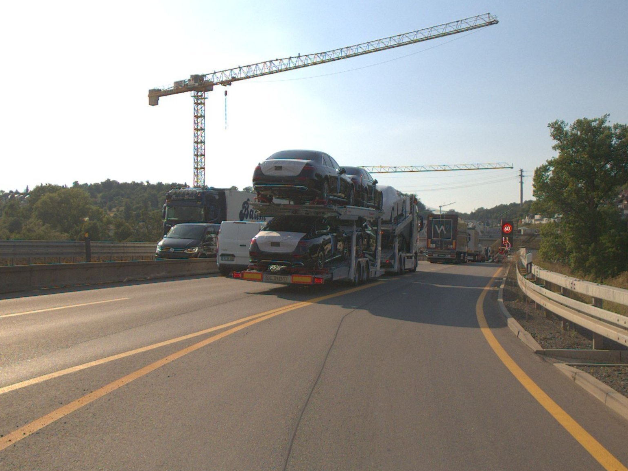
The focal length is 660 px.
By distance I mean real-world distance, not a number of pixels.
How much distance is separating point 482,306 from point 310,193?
5.45 metres

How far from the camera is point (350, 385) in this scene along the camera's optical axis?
6656 millimetres

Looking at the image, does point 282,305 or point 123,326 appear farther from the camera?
point 282,305

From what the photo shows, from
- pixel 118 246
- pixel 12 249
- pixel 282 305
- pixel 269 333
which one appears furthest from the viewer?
pixel 118 246

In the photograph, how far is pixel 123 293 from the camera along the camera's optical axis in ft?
53.4

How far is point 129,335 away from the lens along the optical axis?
962cm

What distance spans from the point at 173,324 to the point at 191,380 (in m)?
4.26

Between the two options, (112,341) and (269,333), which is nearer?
(112,341)

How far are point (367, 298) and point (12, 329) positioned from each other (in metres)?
8.84

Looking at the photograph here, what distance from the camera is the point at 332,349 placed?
901 centimetres

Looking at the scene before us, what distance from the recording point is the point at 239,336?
382 inches

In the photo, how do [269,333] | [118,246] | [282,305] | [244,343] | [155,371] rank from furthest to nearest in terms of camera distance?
[118,246] > [282,305] > [269,333] > [244,343] > [155,371]

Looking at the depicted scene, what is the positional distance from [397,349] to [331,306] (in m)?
5.32

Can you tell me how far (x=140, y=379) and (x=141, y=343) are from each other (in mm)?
2196

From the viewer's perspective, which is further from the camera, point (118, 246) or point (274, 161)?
point (118, 246)

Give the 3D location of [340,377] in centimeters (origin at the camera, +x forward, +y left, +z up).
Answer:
(717, -29, -147)

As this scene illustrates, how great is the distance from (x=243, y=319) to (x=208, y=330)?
135cm

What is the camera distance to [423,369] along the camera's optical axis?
7.65 meters

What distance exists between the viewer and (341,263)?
788 inches

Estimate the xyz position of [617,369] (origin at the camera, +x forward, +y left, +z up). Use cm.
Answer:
(774, -357, -150)

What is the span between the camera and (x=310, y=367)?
7515mm

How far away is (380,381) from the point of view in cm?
697

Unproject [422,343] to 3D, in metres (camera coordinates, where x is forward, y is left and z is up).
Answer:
(9.47, -1.57, -1.49)
